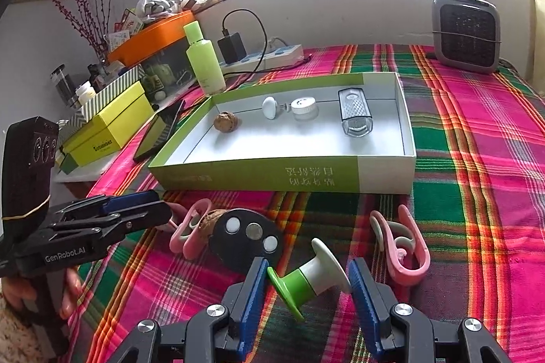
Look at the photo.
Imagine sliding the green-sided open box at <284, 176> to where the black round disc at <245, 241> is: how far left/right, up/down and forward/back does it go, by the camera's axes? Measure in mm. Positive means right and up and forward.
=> [-21, -42, -32]
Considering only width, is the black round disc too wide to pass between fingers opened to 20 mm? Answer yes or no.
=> Yes
